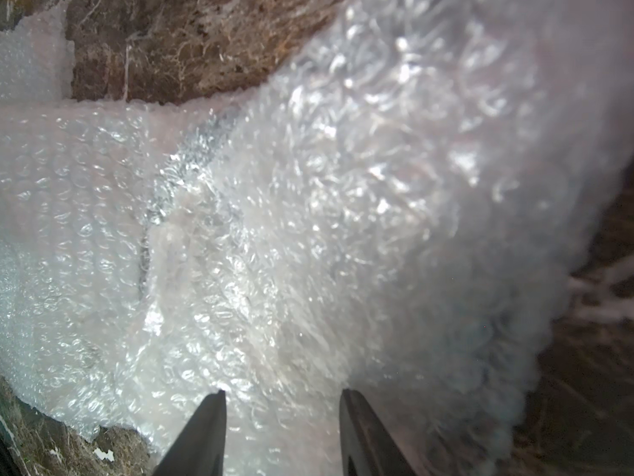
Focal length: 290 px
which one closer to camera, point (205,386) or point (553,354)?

point (553,354)

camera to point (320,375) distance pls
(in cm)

11.4

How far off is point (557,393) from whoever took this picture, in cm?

8.8

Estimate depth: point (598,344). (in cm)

8.4

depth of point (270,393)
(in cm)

12.3

